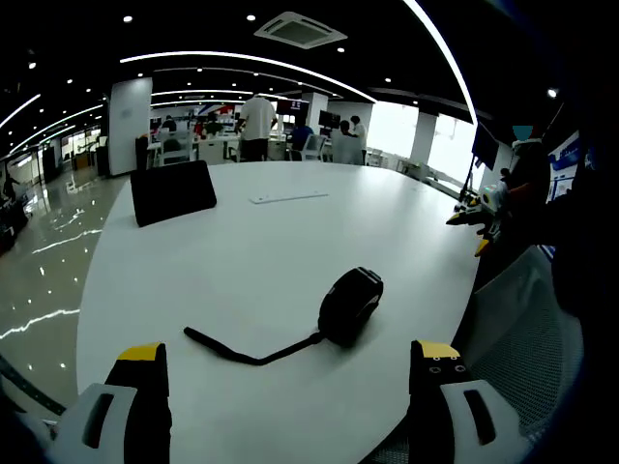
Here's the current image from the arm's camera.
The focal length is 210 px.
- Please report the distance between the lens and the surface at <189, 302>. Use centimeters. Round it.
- about 26 cm
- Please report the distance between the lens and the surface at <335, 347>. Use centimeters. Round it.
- about 23 cm
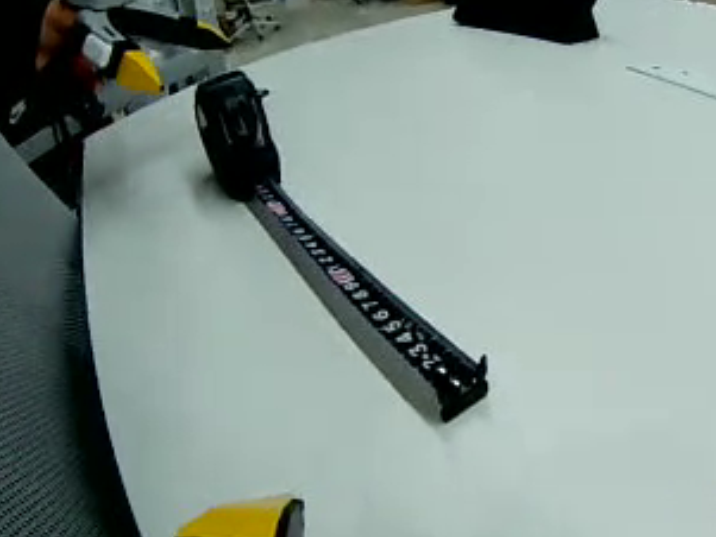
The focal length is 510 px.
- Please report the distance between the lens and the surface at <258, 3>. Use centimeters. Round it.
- about 456 cm
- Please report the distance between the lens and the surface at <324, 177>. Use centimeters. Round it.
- about 39 cm
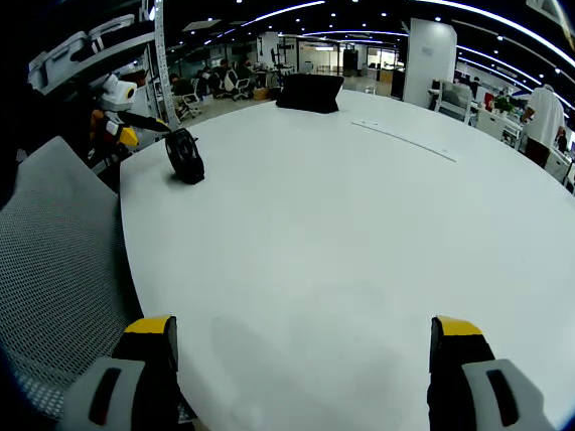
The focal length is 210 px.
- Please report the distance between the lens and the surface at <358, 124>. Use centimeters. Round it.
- about 54 cm
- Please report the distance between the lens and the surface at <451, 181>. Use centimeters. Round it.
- about 31 cm
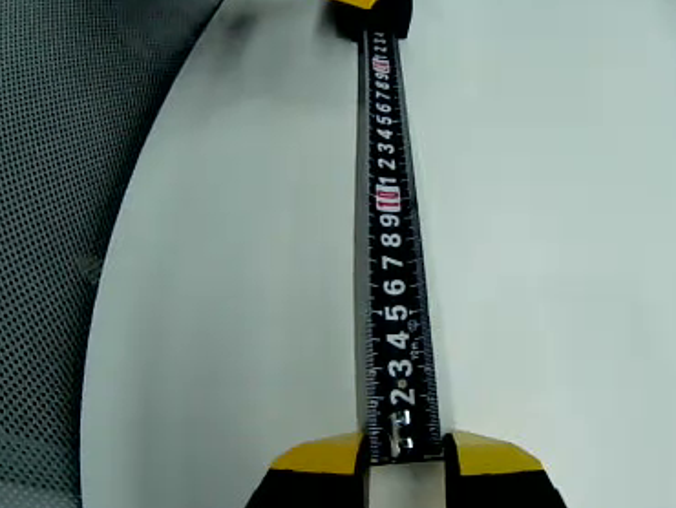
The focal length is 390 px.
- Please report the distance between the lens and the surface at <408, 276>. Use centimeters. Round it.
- about 14 cm
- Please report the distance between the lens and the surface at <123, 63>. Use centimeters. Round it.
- about 23 cm
